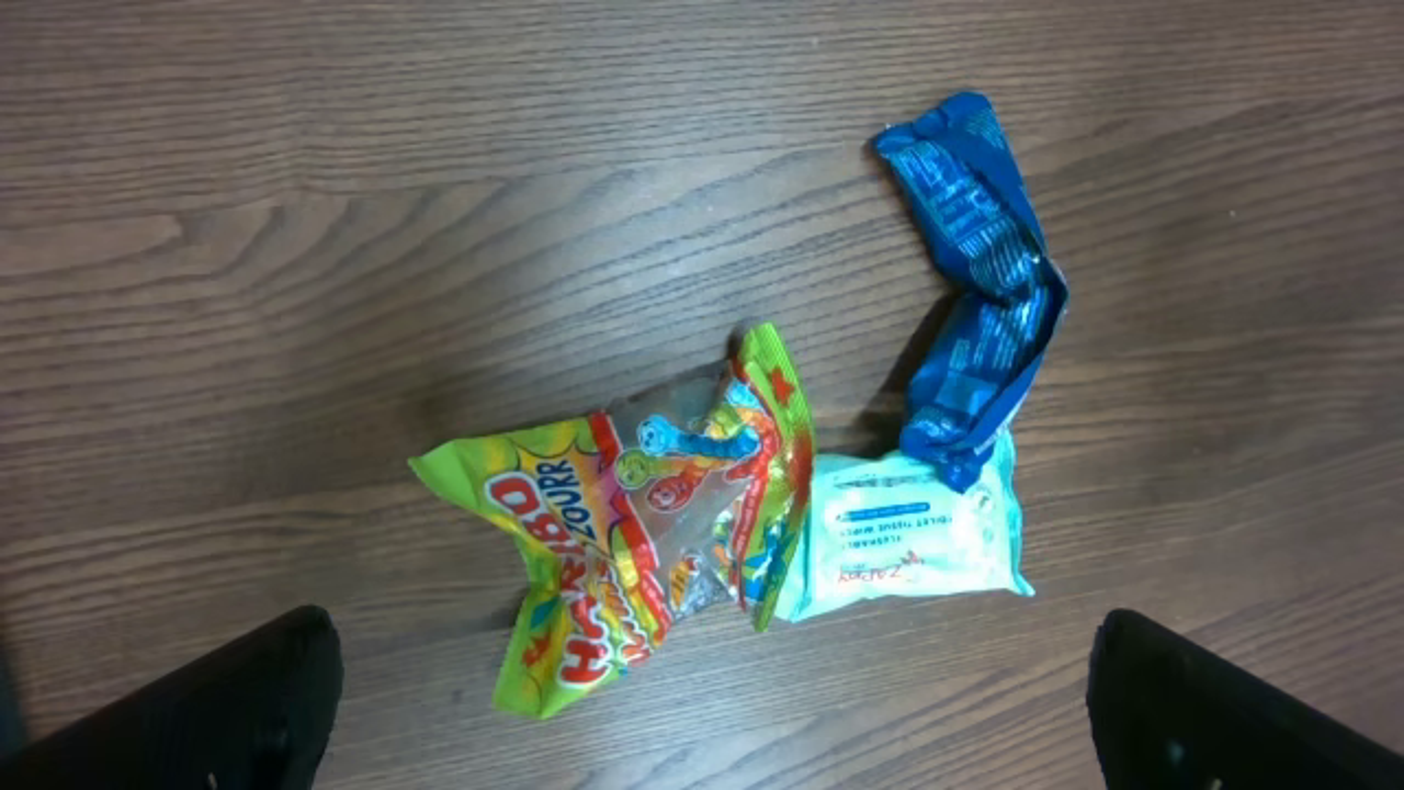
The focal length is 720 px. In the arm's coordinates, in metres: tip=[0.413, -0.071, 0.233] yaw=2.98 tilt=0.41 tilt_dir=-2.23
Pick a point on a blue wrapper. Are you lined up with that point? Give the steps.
Blue wrapper: pixel (948, 154)
Spot straight below the gripper: (604, 429)
Error right in the picture ≈ 0.153 m
Error up in the picture ≈ 0.120 m
Picture right, in the arm's axes = (cos(yaw), sin(yaw)) = (cos(2.98), sin(2.98)) = (-0.987, 0.161)
Picture up, in the arm's axes = (-sin(yaw), cos(yaw)) = (-0.161, -0.987)
Move = error right × picture right + error up × picture up = 0.153 × (-0.987, 0.161) + 0.120 × (-0.161, -0.987) = (-0.170, -0.094) m
Goal = tip + move = (0.413, -0.071) + (-0.170, -0.094) = (0.243, -0.165) m
Length of the move = √((-0.170)² + (-0.094)²) = 0.194 m
Lined up (within 0.02 m)? 0.194 ≥ 0.02, so no
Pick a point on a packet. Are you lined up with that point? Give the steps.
Packet: pixel (904, 538)
Spot straight below the gripper: (604, 429)
Error right in the picture ≈ 0.140 m
Error up in the picture ≈ -0.055 m
Picture right, in the arm's axes = (cos(yaw), sin(yaw)) = (cos(2.98), sin(2.98)) = (-0.987, 0.161)
Picture up, in the arm's axes = (-sin(yaw), cos(yaw)) = (-0.161, -0.987)
Move = error right × picture right + error up × picture up = 0.140 × (-0.987, 0.161) + (-0.055) × (-0.161, -0.987) = (-0.129, 0.077) m
Goal = tip + move = (0.413, -0.071) + (-0.129, 0.077) = (0.284, 0.006) m
Length of the move = √((-0.129)² + 0.077²) = 0.150 m
Lined up (within 0.02 m)? 0.150 ≥ 0.02, so no
